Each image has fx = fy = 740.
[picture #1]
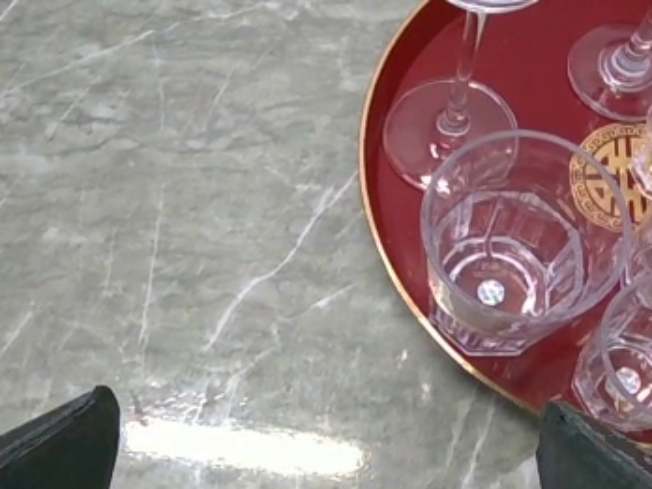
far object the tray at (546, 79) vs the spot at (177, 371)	The tray at (546, 79)
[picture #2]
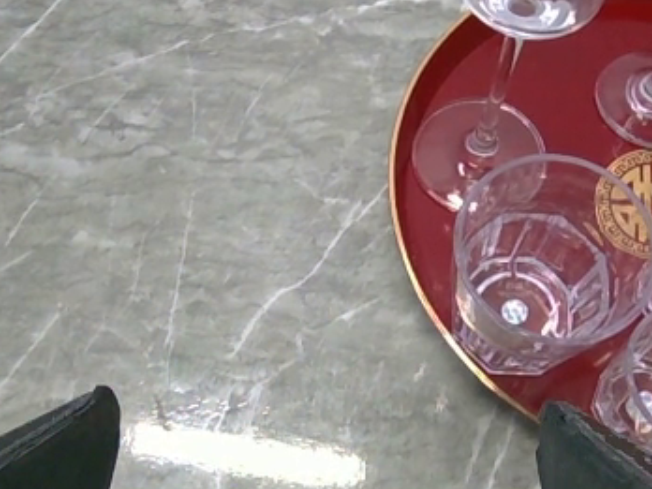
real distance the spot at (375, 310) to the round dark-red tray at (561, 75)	7.1 inches
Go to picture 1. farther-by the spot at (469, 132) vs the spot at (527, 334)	3.1 inches
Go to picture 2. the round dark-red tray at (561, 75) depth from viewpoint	17.2 inches
